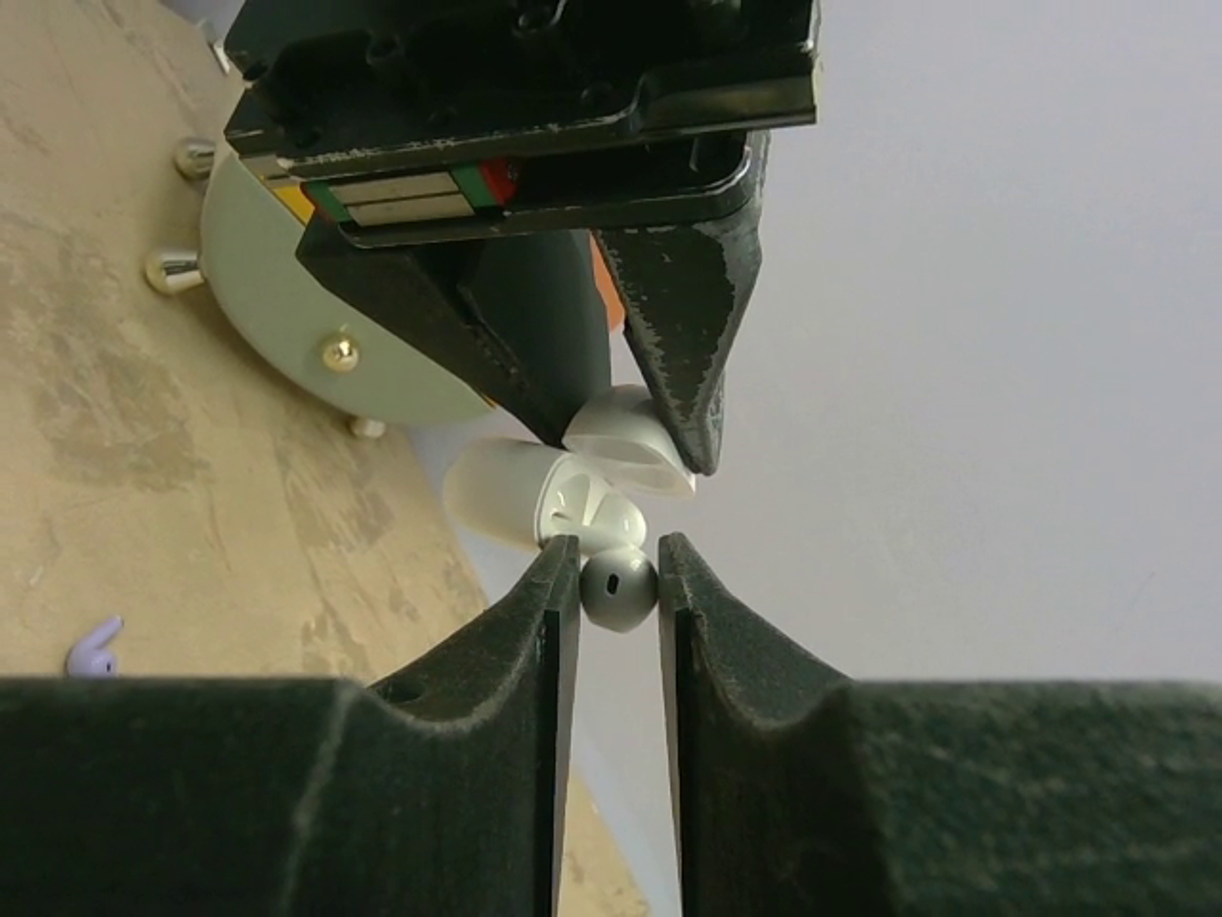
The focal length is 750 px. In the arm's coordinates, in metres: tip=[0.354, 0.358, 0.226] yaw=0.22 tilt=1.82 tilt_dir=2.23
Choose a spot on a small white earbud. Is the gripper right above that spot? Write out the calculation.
Small white earbud: pixel (617, 577)
Going straight down, the gripper lands: left of the image
Gap right in the image ≈ -0.001 m
Gap up in the image ≈ -0.012 m
Image right, in the arm's axes = (cos(yaw), sin(yaw)) = (cos(0.22), sin(0.22)) = (0.976, 0.218)
Image up, in the arm's axes = (-sin(yaw), cos(yaw)) = (-0.218, 0.976)
Move = gap right · image right + gap up · image up = -0.001 · (0.976, 0.218) + (-0.012) · (-0.218, 0.976) = (0.002, -0.012) m
New position = tip + move = (0.354, 0.358) + (0.002, -0.012) = (0.356, 0.346) m
Distance to move = √(0.002² + (-0.012)²) = 0.012 m
Lined up (within 0.02 m)? 0.012 < 0.02, so yes
